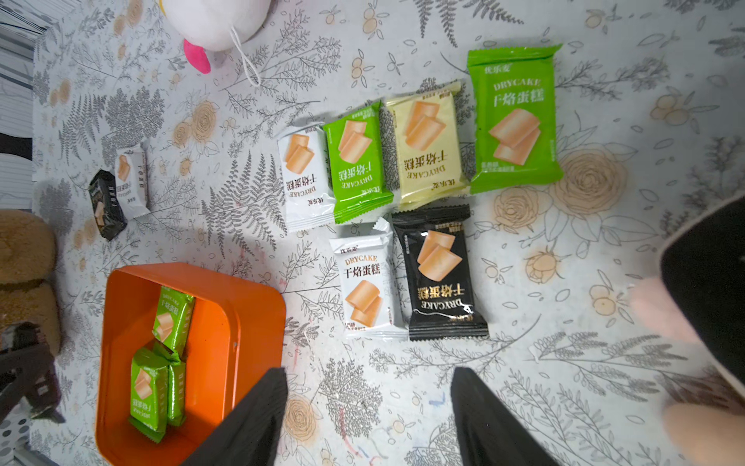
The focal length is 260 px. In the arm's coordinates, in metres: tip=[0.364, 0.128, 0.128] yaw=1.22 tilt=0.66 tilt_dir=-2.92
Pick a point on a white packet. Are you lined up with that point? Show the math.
White packet: at (367, 282)
Where the gripper would land if lowered straight down: (423, 320)
Gap right in the picture ~ -0.043 m
Gap up in the picture ~ 0.022 m
Picture right, in the arm's axes = (cos(yaw), sin(yaw)) = (cos(1.22), sin(1.22)) = (0.344, 0.939)
Picture up, in the arm's axes = (-sin(yaw), cos(yaw)) = (-0.939, 0.344)
Move = gap right * picture right + gap up * picture up = -0.043 * (0.344, 0.939) + 0.022 * (-0.939, 0.344) = (-0.035, -0.033) m
Goal = tip + move = (0.364, 0.128) + (-0.035, -0.033) = (0.329, 0.095) m
Length of the move = sqrt((-0.035)**2 + (-0.033)**2) = 0.048 m
Lined up (within 0.02 m)? 0.048 >= 0.02, so no
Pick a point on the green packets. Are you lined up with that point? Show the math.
Green packets: at (148, 387)
Where the gripper would land if lowered straight down: (423, 320)
Gap right in the picture ~ -0.291 m
Gap up in the picture ~ -0.092 m
Picture right, in the arm's axes = (cos(yaw), sin(yaw)) = (cos(1.22), sin(1.22)) = (0.344, 0.939)
Picture up, in the arm's axes = (-sin(yaw), cos(yaw)) = (-0.939, 0.344)
Move = gap right * picture right + gap up * picture up = -0.291 * (0.344, 0.939) + (-0.092) * (-0.939, 0.344) = (-0.014, -0.305) m
Goal = tip + move = (0.364, 0.128) + (-0.014, -0.305) = (0.350, -0.177) m
Length of the move = sqrt((-0.014)**2 + (-0.305)**2) = 0.305 m
Lined up (within 0.02 m)? 0.305 >= 0.02, so no
